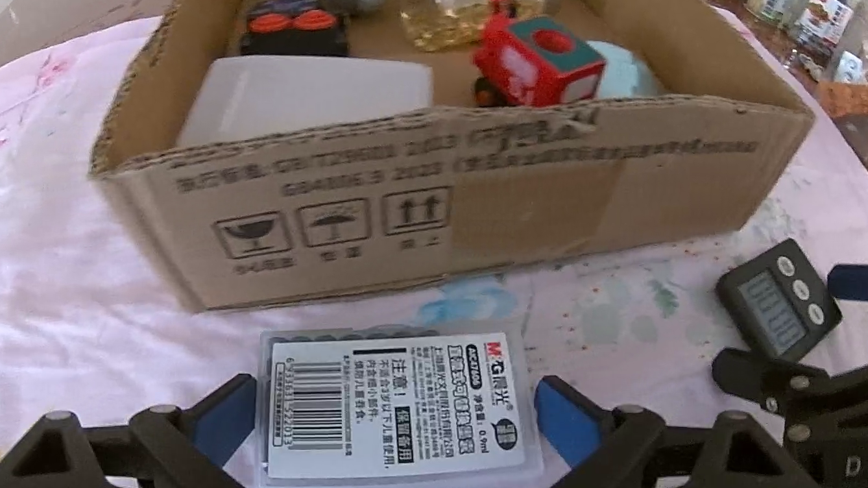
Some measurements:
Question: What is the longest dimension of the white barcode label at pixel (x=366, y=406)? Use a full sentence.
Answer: Along its longest axis, the white barcode label at pixel (x=366, y=406) measures 78 mm.

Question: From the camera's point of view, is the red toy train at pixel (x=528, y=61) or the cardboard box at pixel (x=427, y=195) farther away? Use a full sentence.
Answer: Depth comparison of the cardboard box at pixel (x=427, y=195) and the red toy train at pixel (x=528, y=61): the farther is the red toy train.

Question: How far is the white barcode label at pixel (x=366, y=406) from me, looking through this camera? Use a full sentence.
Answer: From the look of it, the white barcode label at pixel (x=366, y=406) is 143 mm from the camera.

